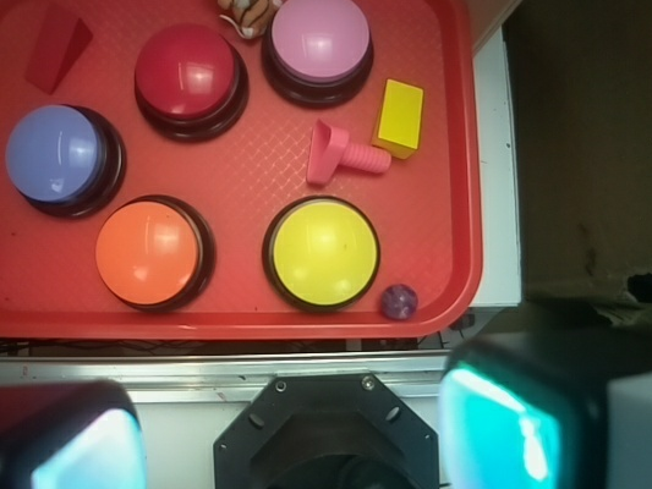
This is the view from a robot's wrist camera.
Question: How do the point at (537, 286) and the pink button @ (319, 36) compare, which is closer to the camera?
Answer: The pink button @ (319, 36) is in front.

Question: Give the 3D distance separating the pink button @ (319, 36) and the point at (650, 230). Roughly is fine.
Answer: 271 millimetres or so.

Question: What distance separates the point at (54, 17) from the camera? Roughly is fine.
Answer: Around 298 millimetres.

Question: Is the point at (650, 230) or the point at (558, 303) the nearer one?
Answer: The point at (650, 230), by the look of it.

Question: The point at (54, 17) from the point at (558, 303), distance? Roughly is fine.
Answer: Roughly 498 millimetres.

